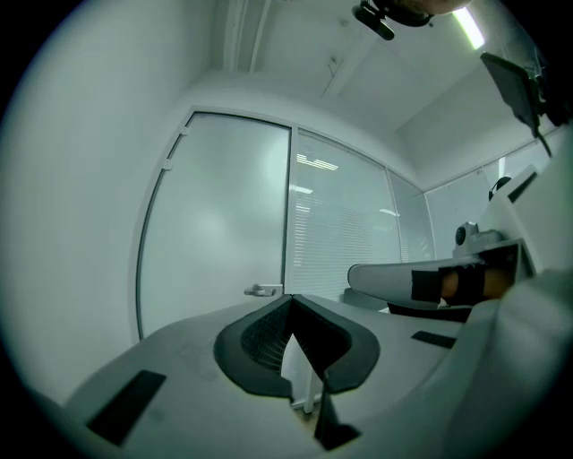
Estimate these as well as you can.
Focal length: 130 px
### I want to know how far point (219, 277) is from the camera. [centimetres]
About 67.7 cm from the camera.

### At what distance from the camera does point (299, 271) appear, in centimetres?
Depth: 82.6 cm.

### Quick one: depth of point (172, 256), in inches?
I'd say 24.1 in.

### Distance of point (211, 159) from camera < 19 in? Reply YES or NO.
NO.

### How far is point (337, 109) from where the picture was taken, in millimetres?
The camera is 1396 mm from point (337, 109).

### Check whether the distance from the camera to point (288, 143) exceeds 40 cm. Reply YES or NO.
YES.

